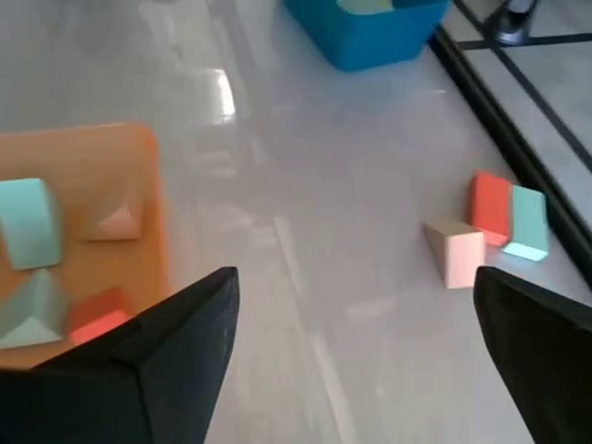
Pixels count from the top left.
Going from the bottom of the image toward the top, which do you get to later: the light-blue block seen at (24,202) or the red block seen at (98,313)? the light-blue block
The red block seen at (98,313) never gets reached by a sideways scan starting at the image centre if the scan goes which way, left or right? right
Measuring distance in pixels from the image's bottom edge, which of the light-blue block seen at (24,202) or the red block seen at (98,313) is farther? the light-blue block
